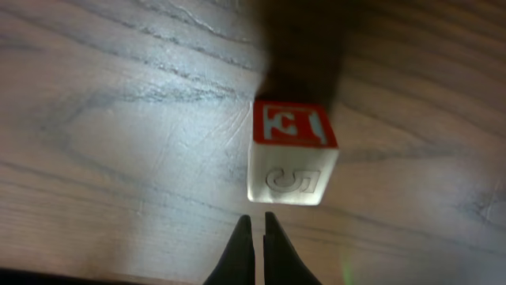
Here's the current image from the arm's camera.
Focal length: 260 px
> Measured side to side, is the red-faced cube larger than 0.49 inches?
yes
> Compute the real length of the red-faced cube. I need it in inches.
1.6
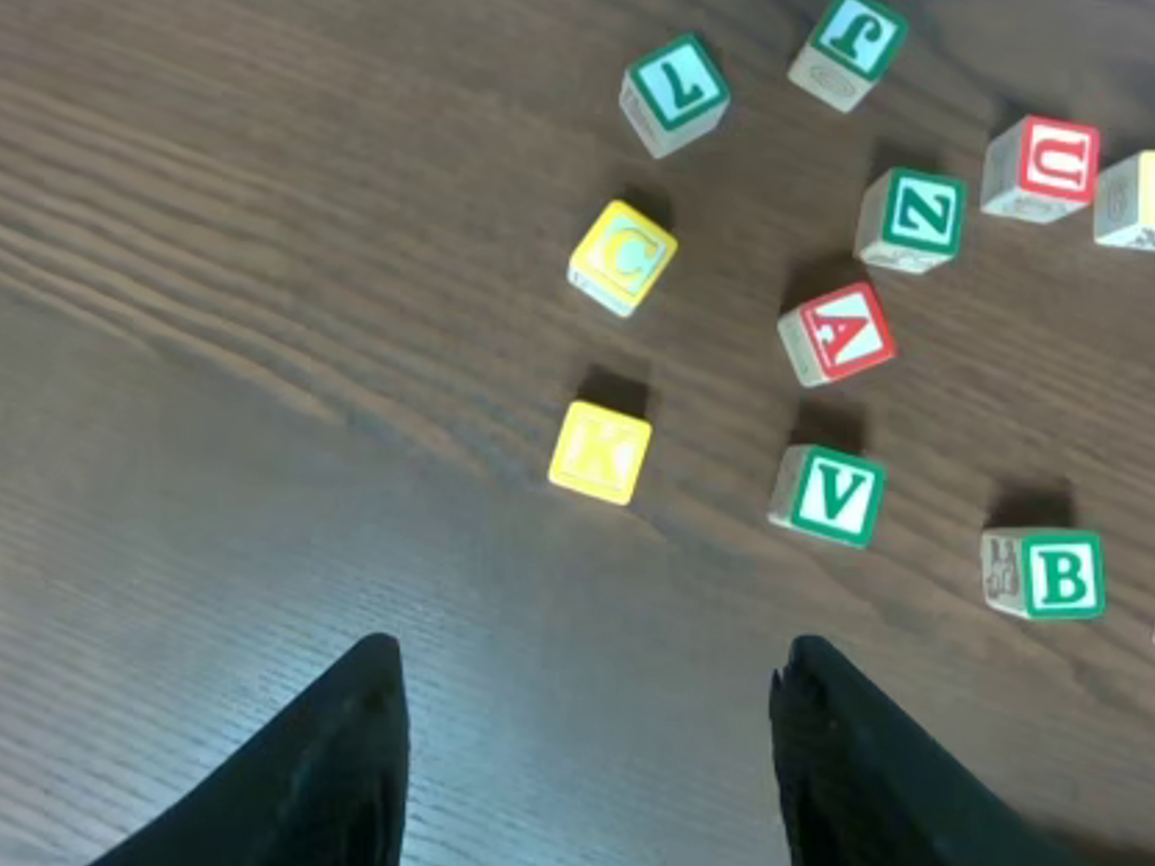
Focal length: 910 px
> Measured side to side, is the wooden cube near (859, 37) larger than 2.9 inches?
no
